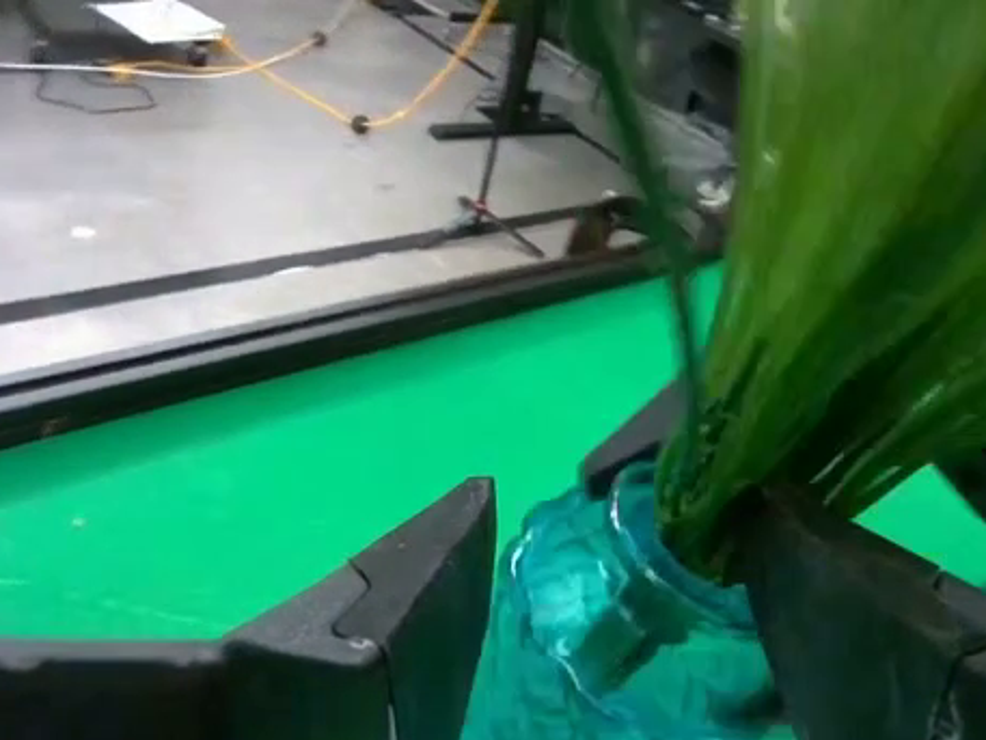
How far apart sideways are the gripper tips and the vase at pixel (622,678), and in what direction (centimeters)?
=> 0.4 right
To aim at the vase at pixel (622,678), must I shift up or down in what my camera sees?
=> down
